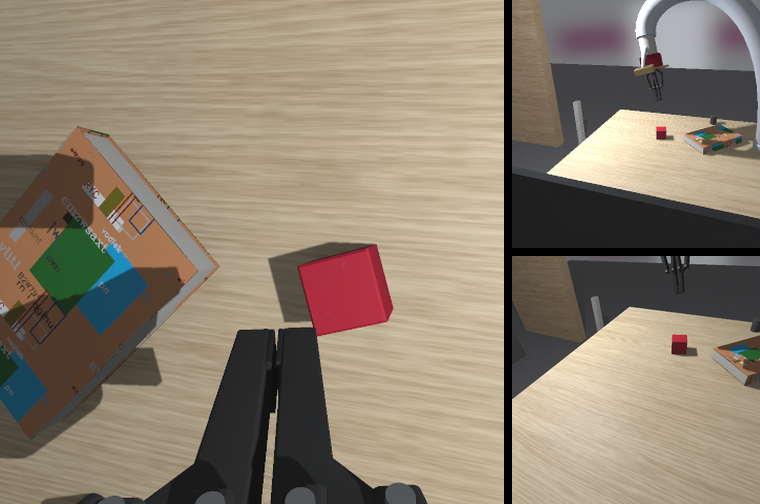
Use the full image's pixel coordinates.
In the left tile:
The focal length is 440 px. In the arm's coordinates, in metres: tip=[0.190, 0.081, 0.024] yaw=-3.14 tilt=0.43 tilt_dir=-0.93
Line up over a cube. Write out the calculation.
Cube: pixel (345, 291)
Spot straight below the gripper: (354, 288)
Offset right in the image ~ -0.005 m
Offset up in the image ~ -0.002 m
Image right, in the arm's axes = (cos(yaw), sin(yaw)) = (cos(-3.14), sin(-3.14)) = (-1.000, -0.002)
Image up, in the arm's axes = (-sin(yaw), cos(yaw)) = (0.002, -1.000)
Move = offset right * image right + offset up * image up = -0.005 * (-1.000, -0.002) + (-0.002) * (0.002, -1.000) = (0.005, 0.002) m
New position = tip + move = (0.190, 0.081) + (0.005, 0.002) = (0.195, 0.083) m
Length of the move = sqrt(0.005**2 + 0.002**2) = 0.005 m
Already lined up (within 0.02 m)? 0.005 < 0.02, so yes
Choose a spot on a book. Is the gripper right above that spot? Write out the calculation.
Book: pixel (73, 281)
Spot straight below the gripper: (354, 288)
Offset right in the image ~ -0.190 m
Offset up in the image ~ 0.003 m
Image right, in the arm's axes = (cos(yaw), sin(yaw)) = (cos(-3.14), sin(-3.14)) = (-1.000, -0.002)
Image up, in the arm's axes = (-sin(yaw), cos(yaw)) = (0.002, -1.000)
Move = offset right * image right + offset up * image up = -0.190 * (-1.000, -0.002) + 0.003 * (0.002, -1.000) = (0.190, -0.003) m
New position = tip + move = (0.190, 0.081) + (0.190, -0.003) = (0.380, 0.078) m
Length of the move = sqrt(0.190**2 + (-0.003)**2) = 0.190 m
Lined up (within 0.02 m)? 0.190 >= 0.02, so no
